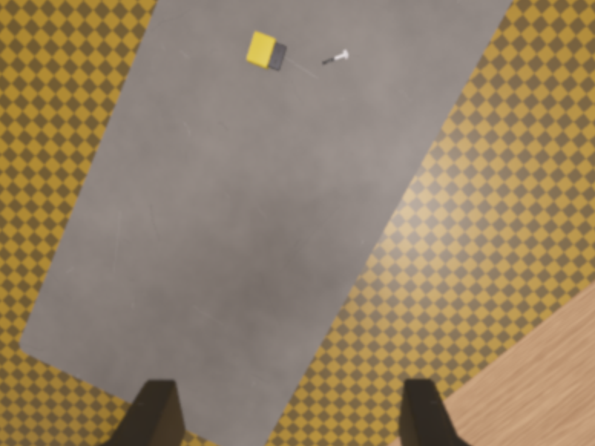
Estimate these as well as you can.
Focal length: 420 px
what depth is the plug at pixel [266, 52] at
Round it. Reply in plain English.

0.35 meters from the camera.

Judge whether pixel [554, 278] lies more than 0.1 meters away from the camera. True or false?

True.

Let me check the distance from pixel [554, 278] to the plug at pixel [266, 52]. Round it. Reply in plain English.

Around 0.32 meters, point to point.

